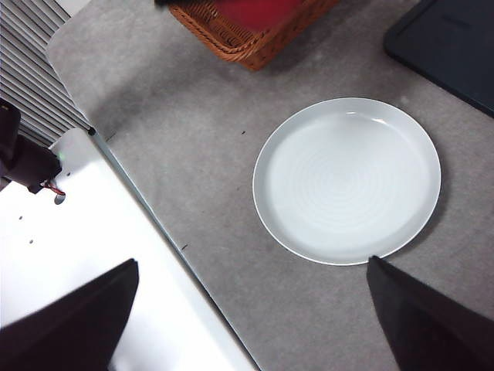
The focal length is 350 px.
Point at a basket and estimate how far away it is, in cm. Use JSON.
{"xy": [225, 26], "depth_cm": 52.1}
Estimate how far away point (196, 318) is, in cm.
36.9
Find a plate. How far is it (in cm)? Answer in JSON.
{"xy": [347, 180], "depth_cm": 36.8}
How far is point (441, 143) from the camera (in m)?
0.35
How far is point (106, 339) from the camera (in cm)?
10.1
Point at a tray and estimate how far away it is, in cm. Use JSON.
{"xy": [451, 42], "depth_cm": 38.7}
